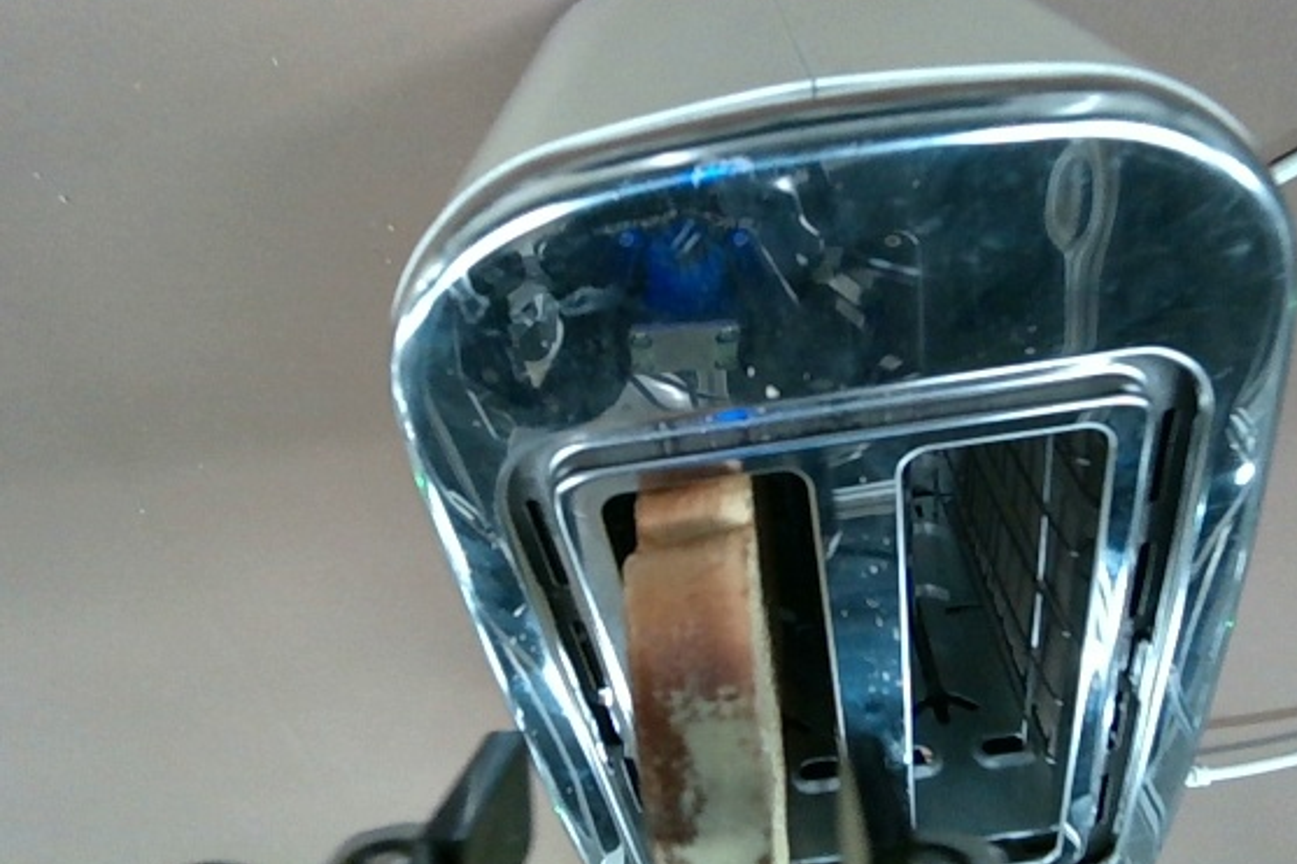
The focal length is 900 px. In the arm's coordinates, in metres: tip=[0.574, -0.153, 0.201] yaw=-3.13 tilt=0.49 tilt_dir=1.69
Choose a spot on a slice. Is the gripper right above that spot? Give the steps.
Slice: at (690, 855)
Going straight down, the gripper lands at: (691, 781)
Offset right in the image ~ 0.000 m
Offset up in the image ~ -0.003 m
Image right, in the arm's axes = (cos(yaw), sin(yaw)) = (cos(-3.13), sin(-3.13)) = (-1.000, -0.012)
Image up, in the arm's axes = (-sin(yaw), cos(yaw)) = (0.012, -1.000)
Move = offset right * image right + offset up * image up = 0.000 * (-1.000, -0.012) + (-0.003) * (0.012, -1.000) = (0.000, 0.003) m
Goal = tip + move = (0.574, -0.153) + (0.000, 0.003) = (0.574, -0.150) m
Length of the move = sqrt(0.000**2 + 0.003**2) = 0.003 m
Lined up (within 0.02 m)? 0.003 < 0.02, so yes
